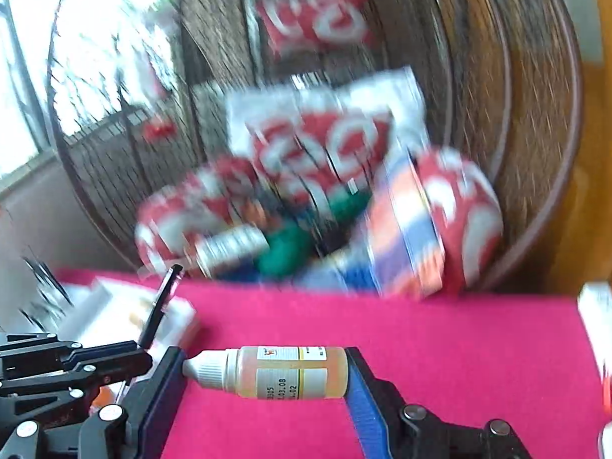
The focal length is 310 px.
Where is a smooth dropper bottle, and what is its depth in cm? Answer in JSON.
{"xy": [271, 372], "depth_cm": 10.2}
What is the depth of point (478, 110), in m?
0.473
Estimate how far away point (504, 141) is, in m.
0.408
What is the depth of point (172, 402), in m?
0.096
